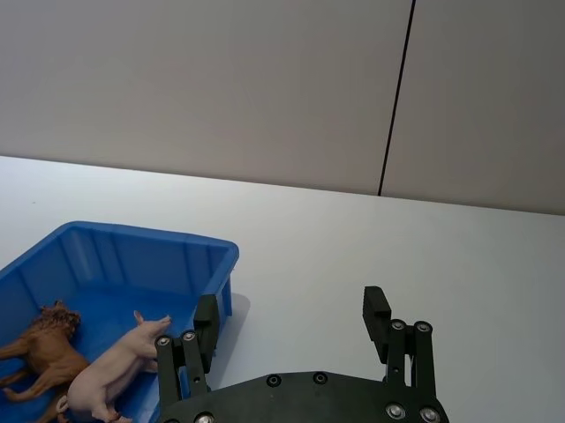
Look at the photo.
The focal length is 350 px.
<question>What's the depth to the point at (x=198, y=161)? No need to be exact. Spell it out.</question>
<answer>Fifty-eight centimetres.</answer>
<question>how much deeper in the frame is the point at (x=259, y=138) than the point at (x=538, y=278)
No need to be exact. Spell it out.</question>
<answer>Fifteen centimetres.</answer>
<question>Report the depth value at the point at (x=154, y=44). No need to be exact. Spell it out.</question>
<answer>Fifty centimetres.</answer>
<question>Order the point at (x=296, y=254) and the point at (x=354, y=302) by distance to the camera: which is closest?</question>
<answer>The point at (x=354, y=302).</answer>
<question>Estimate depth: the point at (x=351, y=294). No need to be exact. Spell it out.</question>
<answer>Thirty-seven centimetres.</answer>
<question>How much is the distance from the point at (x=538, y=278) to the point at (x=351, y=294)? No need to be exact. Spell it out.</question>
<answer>Twenty-two centimetres.</answer>
